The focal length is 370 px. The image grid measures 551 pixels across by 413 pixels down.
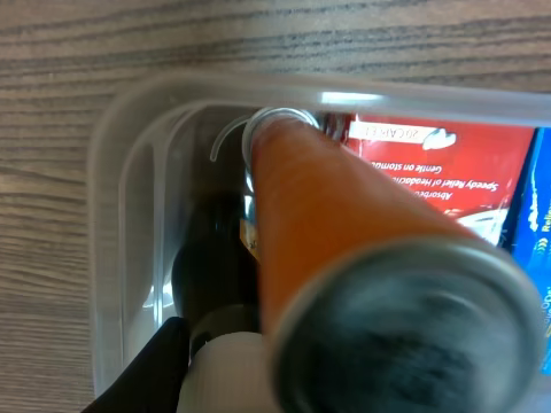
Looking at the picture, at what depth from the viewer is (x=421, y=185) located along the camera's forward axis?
0.145 m

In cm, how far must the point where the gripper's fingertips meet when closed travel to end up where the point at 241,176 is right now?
9.0

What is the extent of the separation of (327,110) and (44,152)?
0.126 meters

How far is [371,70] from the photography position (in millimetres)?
162

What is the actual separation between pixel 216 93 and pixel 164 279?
9.5cm

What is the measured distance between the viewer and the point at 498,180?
148 millimetres

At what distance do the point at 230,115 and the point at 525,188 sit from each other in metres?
0.120

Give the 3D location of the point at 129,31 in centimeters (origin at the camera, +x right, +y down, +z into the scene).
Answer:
(-6.0, -7.2, 14.8)

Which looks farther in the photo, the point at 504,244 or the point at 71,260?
the point at 71,260

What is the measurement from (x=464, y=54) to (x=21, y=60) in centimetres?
18.7

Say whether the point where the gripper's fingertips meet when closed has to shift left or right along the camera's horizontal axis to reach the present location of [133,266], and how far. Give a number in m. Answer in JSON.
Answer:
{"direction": "left", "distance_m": 0.063}

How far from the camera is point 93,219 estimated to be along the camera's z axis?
6.78 inches

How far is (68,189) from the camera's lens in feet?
0.545

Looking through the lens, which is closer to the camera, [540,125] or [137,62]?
[137,62]

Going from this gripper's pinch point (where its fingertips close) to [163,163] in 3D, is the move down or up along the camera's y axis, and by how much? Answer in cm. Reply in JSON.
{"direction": "up", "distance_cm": 5.4}

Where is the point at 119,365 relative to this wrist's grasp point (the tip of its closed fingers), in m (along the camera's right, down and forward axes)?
(-0.078, 0.055, 0.107)

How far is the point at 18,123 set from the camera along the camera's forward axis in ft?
0.507

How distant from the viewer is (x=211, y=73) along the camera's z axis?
0.512 ft

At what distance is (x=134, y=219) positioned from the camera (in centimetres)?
17.4

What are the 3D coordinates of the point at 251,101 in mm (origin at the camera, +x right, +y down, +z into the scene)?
(-10, -45, 160)

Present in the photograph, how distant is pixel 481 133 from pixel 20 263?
213 millimetres

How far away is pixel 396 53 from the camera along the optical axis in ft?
0.529

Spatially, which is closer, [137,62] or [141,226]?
[137,62]

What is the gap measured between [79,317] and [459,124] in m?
0.198

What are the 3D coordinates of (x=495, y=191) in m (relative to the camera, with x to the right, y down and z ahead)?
(0.084, -0.006, 0.149)
